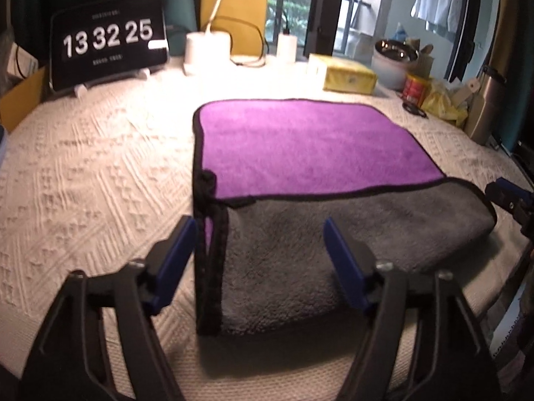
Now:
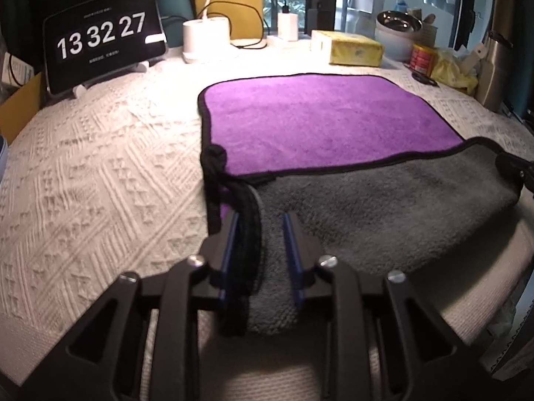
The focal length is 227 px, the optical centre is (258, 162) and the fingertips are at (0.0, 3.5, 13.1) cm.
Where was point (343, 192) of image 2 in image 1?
[315, 219]
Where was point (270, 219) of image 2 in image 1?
[245, 238]
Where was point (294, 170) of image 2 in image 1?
[274, 196]
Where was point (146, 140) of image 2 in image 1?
[142, 152]
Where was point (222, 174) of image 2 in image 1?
[208, 198]
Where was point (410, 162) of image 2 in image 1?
[383, 195]
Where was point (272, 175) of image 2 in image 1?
[253, 199]
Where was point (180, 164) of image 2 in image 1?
[172, 179]
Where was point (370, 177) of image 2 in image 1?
[343, 207]
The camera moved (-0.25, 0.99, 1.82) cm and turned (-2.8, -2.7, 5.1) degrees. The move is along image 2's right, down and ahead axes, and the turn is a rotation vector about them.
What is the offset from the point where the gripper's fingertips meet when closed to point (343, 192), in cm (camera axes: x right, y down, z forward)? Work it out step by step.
Match in image 1: (315, 219)
Lens distortion: small
Corrected for the turn = (315, 219) rotated by (2.8, 2.7, -5.1) degrees = (330, 202)
Shift in x = 330 - 343 = -13 px
Pixels from centre = 330 - 258 = 72 px
Depth = (focal length * move right - pixels from centre * move ahead) / shift = (227 * (-0.25) - 72 * 1.82) / (-13) = (-56.75 - 131.04) / (-13) = -187.79 / (-13) = 14.4 cm
Right of the camera ~ 5.7 cm
Down from the camera ~ 2.0 cm
Offset = (right, down, depth) - fingertips = (5.7, 2.0, 14.4) - (0.0, 3.5, 13.1) = (5.7, -1.5, 1.3) cm
Between the fingers? no
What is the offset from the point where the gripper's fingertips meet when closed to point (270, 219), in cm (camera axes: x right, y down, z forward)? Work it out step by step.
Match in image 1: (245, 238)
Lens distortion: small
Corrected for the turn = (245, 238) rotated by (2.8, 2.7, -5.1) degrees = (262, 226)
Shift in x = 262 - 270 = -8 px, too small to triangulate
Depth ~ 12.2 cm
Right of the camera = (x - centre x) * depth / focal length = (270 - 258) * 12.2 / 227 = 0.6 cm
Down from the camera = (y - centre y) * depth / focal length = (219 - 162) * 12.2 / 227 = 3.1 cm
Offset = (right, down, depth) - fingertips = (0.6, 3.1, 12.2) - (0.0, 3.5, 13.1) = (0.6, -0.4, -0.9) cm
Between the fingers? yes
